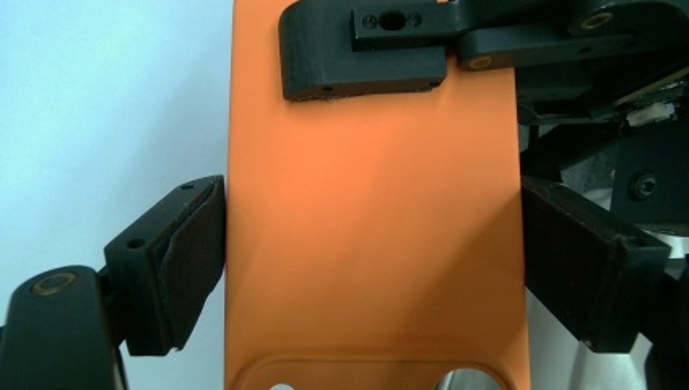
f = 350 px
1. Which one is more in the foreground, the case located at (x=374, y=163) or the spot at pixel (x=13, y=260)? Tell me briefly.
Closer: the case located at (x=374, y=163)
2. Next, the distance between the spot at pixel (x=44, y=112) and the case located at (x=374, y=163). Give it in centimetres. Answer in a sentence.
It comes to 20 cm.
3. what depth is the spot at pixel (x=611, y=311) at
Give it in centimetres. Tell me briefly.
Maybe 6 cm.
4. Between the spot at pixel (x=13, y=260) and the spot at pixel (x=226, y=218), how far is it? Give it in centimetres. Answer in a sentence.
I'd say 16 cm.
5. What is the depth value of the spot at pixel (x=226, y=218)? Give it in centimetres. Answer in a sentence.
The camera is 9 cm from the spot at pixel (x=226, y=218).
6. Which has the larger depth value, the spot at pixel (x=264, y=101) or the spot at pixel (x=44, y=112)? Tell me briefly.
the spot at pixel (x=44, y=112)
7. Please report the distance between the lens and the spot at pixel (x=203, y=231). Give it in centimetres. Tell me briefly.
8 cm.
